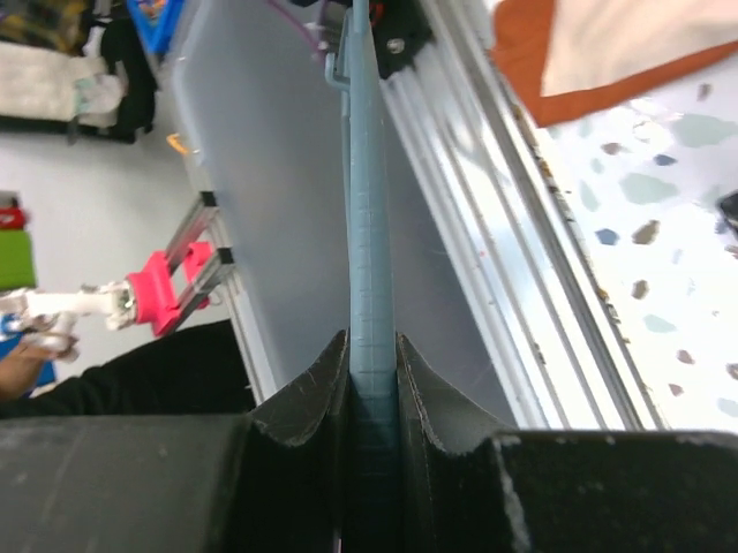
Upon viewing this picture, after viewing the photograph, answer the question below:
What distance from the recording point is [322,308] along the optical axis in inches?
23.38

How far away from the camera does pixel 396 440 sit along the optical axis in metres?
0.10

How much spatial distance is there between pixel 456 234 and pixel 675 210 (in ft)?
0.58

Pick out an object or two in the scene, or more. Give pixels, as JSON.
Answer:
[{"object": "thin blue hanger", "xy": [369, 230]}]

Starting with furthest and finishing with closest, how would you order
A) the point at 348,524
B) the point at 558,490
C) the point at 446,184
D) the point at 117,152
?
the point at 117,152
the point at 446,184
the point at 348,524
the point at 558,490

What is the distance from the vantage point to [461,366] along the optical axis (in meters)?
0.43

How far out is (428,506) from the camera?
0.06 m

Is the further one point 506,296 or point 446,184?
point 446,184

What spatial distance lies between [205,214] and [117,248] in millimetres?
1627

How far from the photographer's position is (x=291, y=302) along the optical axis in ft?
2.14

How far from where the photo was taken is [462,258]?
415 millimetres

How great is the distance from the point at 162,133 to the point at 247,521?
8.832ft

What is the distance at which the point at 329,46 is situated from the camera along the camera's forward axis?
1.657 feet

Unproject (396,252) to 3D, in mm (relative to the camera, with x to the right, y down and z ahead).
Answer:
(19, -32, 478)

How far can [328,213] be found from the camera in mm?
557

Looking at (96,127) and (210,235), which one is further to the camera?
(96,127)

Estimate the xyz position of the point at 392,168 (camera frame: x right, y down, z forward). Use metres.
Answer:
(0.015, -0.118, 0.467)

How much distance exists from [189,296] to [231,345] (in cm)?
32.0
